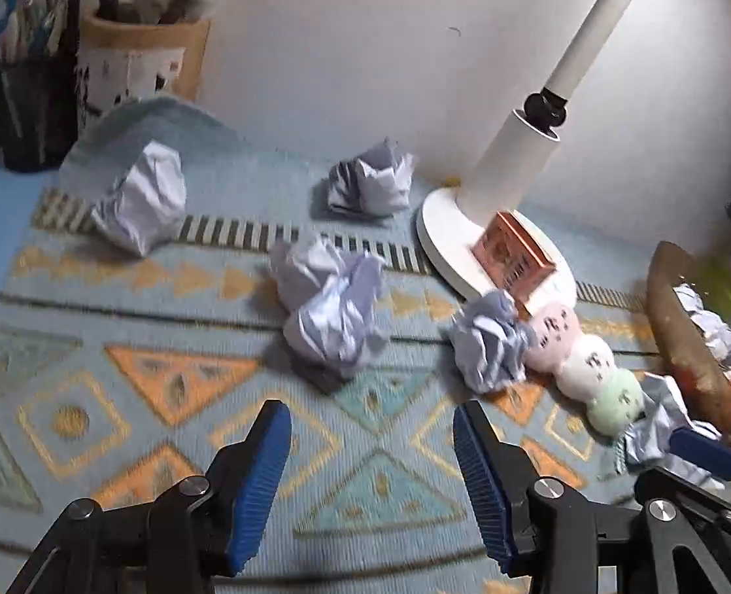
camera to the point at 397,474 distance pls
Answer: 0.183 meters
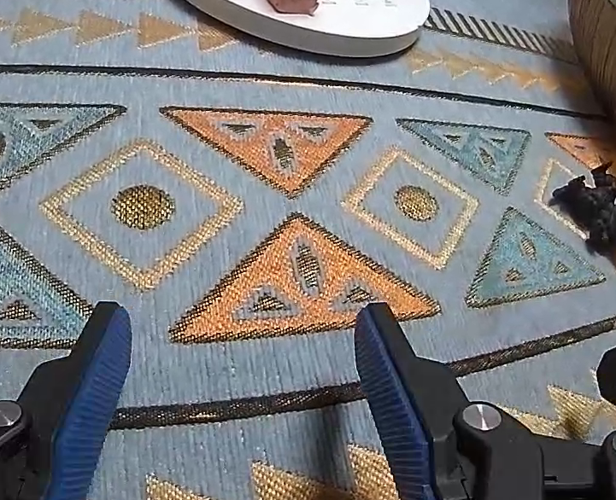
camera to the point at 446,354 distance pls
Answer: 0.162 meters
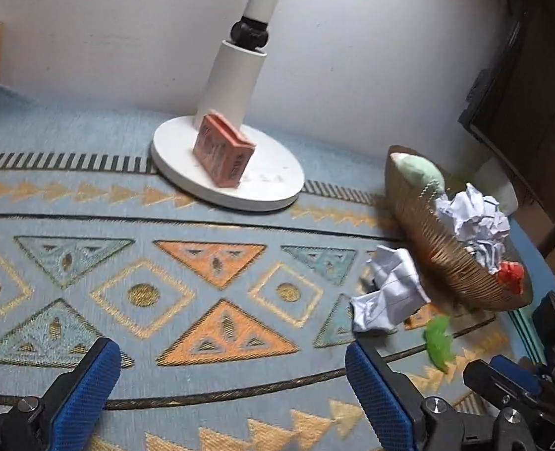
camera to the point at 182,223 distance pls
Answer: 0.217 meters
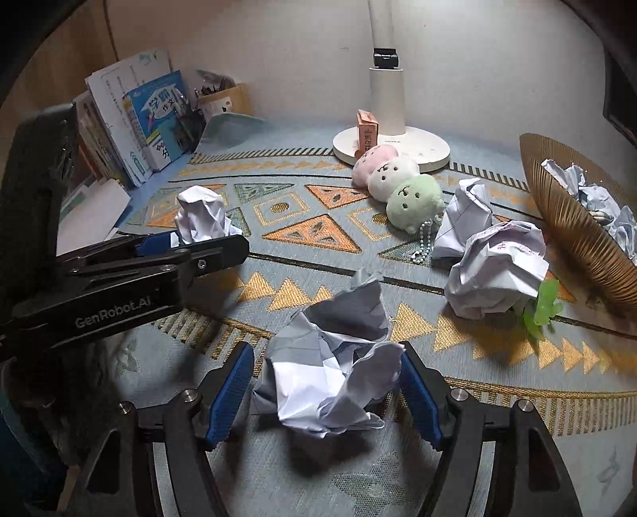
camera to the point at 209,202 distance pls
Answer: 0.128 meters
